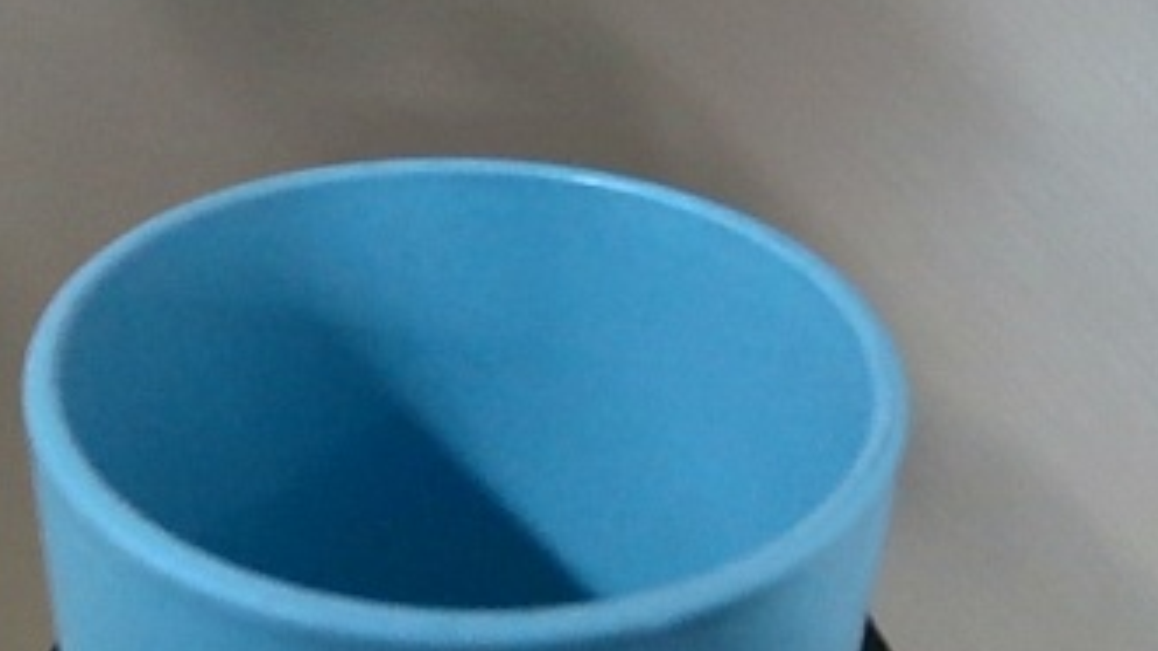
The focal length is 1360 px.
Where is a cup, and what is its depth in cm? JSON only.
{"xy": [467, 477], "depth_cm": 15.9}
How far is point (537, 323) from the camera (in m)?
0.154
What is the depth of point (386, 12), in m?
0.224
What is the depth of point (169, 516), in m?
0.141
